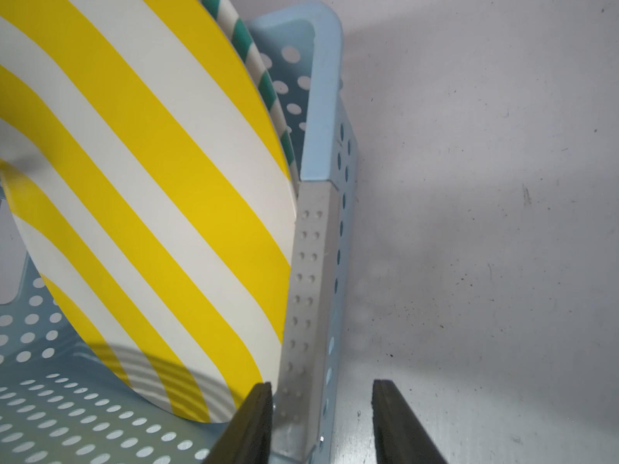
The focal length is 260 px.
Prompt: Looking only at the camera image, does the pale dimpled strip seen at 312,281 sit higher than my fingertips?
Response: Yes.

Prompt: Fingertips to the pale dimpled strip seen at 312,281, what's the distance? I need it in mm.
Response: The pale dimpled strip seen at 312,281 lies roughly 39 millimeters from the fingertips.

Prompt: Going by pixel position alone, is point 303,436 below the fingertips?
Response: Yes.

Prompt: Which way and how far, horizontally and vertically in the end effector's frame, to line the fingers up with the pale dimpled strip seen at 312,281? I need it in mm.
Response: To line the gripper up with the pale dimpled strip seen at 312,281 in its own frame, it should move 5 millimeters right and 38 millimeters up.

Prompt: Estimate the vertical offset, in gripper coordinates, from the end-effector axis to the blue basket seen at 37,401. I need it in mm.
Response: The TCP, moving up or down in gripper coordinates to center on the blue basket seen at 37,401, needs to go 102 millimeters down.

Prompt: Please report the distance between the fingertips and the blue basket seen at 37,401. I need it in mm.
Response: Distance from the claw tips to the blue basket seen at 37,401 is estimated at 229 millimeters.

